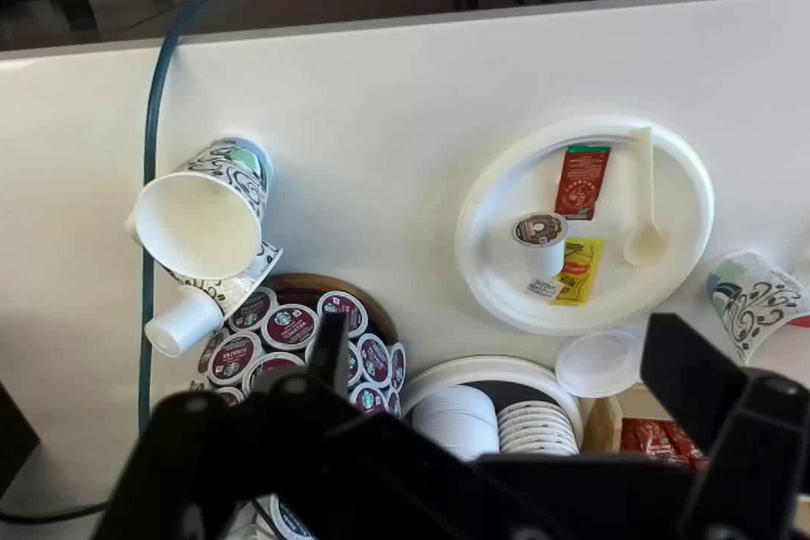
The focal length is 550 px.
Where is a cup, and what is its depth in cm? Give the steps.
Pixel: (538, 231)
Endpoints: (539, 211), (539, 277)
Size in pixels = 277 - 211 = 66 px
True size ≈ 6.2 cm
Depth = focal length * true size / size in pixels = 550 * 6.2 / 66 = 51.7 cm
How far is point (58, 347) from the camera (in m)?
0.618
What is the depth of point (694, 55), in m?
0.421
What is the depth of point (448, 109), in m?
0.450
